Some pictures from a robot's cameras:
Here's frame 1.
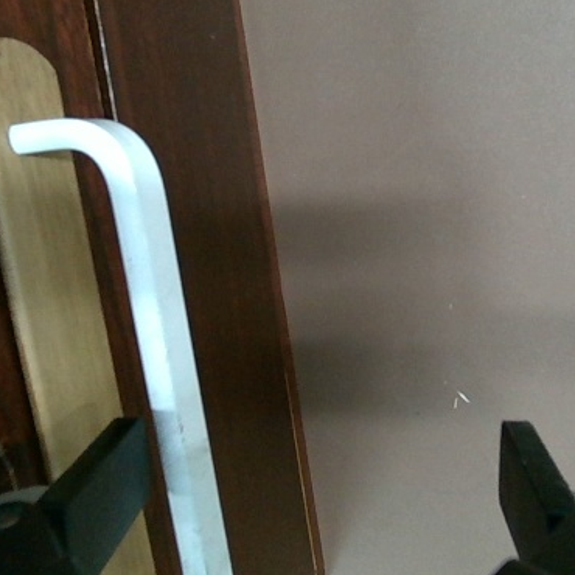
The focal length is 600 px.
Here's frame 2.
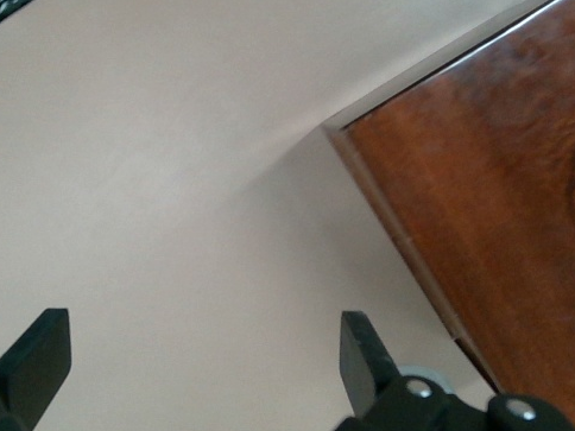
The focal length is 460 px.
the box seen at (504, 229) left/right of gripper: right
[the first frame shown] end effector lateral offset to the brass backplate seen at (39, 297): left by 6.8 cm
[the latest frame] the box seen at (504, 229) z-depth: 39.2 cm
